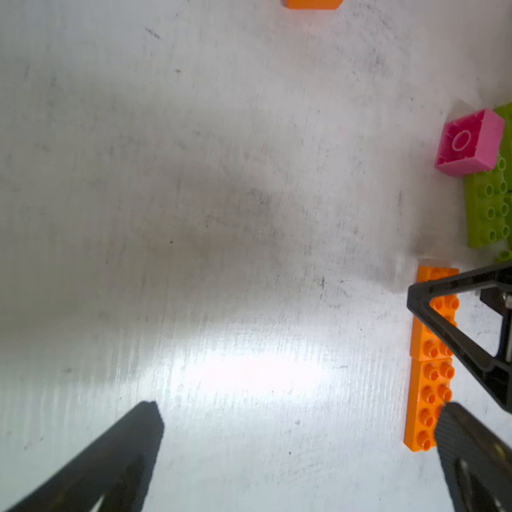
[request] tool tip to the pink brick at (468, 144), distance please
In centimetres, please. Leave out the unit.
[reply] 18.6
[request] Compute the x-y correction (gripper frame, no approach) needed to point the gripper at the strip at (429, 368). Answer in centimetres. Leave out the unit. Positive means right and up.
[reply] [9.3, -7.1]
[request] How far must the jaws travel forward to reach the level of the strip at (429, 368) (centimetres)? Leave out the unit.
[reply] 8.6
